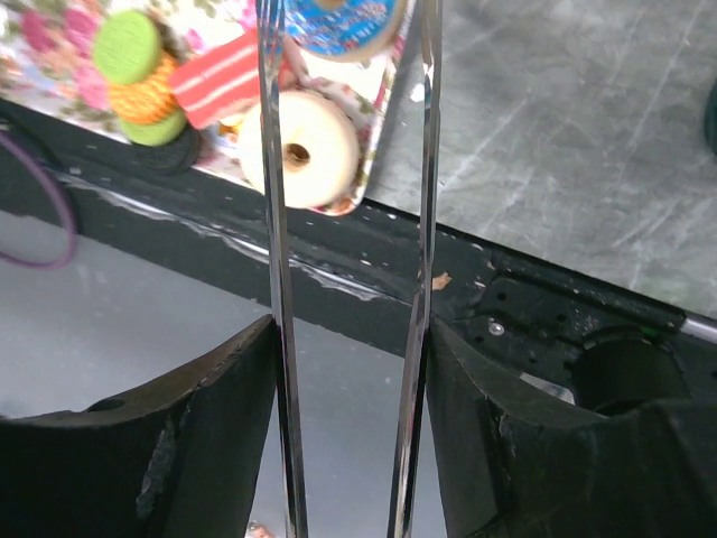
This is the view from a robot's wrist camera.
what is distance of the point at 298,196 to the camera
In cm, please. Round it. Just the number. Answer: 27
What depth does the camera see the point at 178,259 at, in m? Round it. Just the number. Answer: 0.36
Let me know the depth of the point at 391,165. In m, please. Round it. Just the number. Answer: 0.28
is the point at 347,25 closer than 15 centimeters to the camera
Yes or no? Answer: no
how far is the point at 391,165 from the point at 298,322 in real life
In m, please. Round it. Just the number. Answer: 0.16
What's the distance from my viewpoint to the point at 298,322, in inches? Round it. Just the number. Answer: 14
